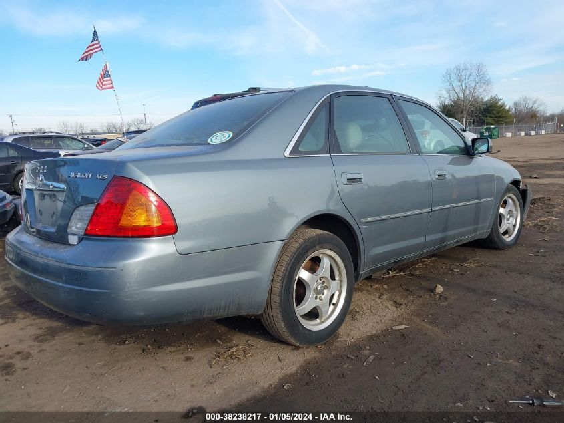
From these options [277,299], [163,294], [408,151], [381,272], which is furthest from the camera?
[381,272]

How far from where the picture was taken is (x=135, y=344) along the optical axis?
277 centimetres

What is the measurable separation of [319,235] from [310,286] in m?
0.33

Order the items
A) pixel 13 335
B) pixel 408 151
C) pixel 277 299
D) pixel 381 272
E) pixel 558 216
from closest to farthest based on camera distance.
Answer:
pixel 277 299 → pixel 13 335 → pixel 408 151 → pixel 381 272 → pixel 558 216

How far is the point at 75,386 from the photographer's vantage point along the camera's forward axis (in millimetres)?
2309

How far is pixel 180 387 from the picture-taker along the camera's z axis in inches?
89.2

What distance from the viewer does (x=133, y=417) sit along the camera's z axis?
2.03m

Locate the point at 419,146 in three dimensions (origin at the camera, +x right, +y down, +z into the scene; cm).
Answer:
(116, -55, 359)

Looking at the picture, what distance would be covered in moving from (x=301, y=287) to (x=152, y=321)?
1.00 meters

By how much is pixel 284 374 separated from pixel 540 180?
1088 centimetres

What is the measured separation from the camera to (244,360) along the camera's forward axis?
8.29 feet

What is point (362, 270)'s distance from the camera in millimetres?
3021

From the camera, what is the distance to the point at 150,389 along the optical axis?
89.0 inches

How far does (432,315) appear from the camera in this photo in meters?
3.11

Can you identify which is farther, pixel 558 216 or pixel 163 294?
pixel 558 216

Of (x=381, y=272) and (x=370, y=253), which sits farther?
(x=381, y=272)

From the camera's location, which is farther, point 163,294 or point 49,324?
point 49,324

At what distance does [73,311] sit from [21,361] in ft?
2.73

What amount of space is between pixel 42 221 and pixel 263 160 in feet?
4.28

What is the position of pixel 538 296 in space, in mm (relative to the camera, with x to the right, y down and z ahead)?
(2048, 677, 3389)

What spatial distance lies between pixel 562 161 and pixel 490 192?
14910 mm

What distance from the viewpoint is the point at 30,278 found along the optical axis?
230 cm

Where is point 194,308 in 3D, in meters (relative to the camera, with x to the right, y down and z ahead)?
(-0.45, 0.50, 2.17)
